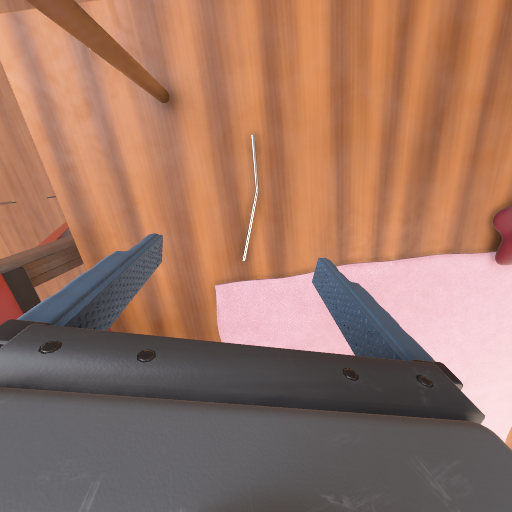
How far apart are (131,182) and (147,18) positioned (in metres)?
0.19

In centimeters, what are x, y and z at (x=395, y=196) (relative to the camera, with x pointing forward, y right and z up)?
(37.4, 21.1, 9.0)

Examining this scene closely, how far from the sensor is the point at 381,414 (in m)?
0.06

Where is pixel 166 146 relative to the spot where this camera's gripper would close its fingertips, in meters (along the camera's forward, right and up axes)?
(0.125, -0.108, 0.151)

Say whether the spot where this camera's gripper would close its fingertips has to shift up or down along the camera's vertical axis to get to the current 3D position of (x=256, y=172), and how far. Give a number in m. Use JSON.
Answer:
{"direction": "up", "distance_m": 0.120}

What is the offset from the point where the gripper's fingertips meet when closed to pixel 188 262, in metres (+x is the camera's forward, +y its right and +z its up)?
(0.185, -0.095, -0.007)

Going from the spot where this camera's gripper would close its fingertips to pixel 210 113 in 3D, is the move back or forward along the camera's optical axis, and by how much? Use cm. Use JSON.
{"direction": "forward", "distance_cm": 11.4}

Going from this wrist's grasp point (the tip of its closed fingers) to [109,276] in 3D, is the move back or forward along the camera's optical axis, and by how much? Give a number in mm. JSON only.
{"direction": "back", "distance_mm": 85}

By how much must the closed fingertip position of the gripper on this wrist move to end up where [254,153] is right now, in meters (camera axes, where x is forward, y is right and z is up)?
(0.128, 0.010, 0.143)

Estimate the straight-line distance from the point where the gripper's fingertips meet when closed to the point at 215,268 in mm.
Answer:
199

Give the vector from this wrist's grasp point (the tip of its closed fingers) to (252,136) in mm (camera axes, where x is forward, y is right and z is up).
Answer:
(121, 8, 162)

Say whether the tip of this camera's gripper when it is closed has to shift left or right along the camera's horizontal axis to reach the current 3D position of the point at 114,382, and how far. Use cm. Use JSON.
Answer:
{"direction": "left", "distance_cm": 2.1}

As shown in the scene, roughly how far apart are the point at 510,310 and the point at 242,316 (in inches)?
19.62

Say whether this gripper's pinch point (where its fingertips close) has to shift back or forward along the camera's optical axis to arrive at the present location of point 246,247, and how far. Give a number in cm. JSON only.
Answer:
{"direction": "forward", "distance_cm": 17.5}

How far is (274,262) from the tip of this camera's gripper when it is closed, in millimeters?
198

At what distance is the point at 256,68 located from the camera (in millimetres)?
307

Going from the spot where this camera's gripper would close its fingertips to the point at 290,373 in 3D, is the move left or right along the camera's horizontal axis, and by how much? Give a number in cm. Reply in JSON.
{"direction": "right", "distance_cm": 2.2}

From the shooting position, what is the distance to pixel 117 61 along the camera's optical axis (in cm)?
18.9

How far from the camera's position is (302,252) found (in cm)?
39.7

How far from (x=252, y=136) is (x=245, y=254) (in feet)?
0.55
